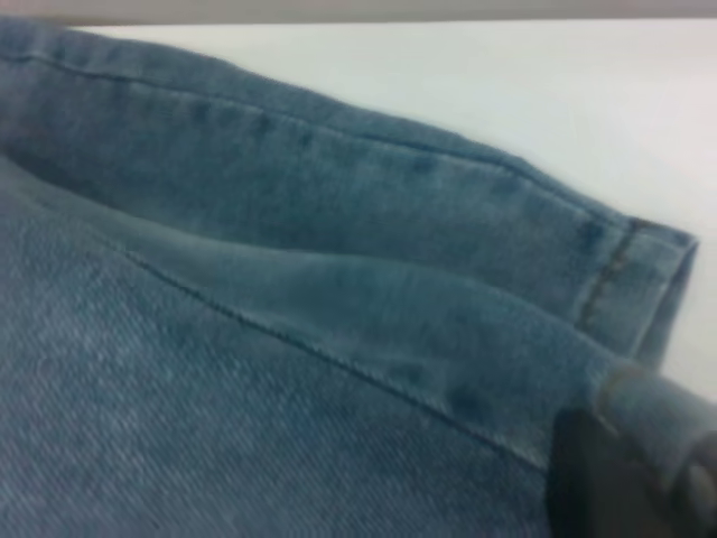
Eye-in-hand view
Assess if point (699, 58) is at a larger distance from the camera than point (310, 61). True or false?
false
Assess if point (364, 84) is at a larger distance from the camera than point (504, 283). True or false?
true
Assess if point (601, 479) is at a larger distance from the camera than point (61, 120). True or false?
false
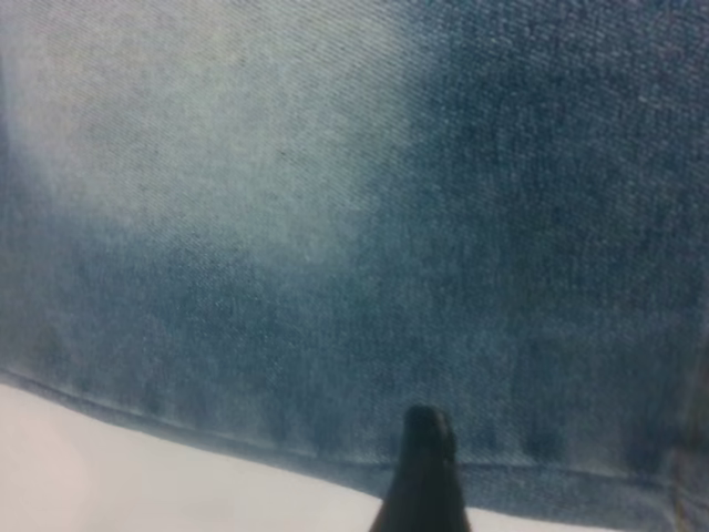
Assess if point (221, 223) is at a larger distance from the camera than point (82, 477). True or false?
false
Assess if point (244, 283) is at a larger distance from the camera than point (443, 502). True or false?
true
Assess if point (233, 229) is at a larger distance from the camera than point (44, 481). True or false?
false
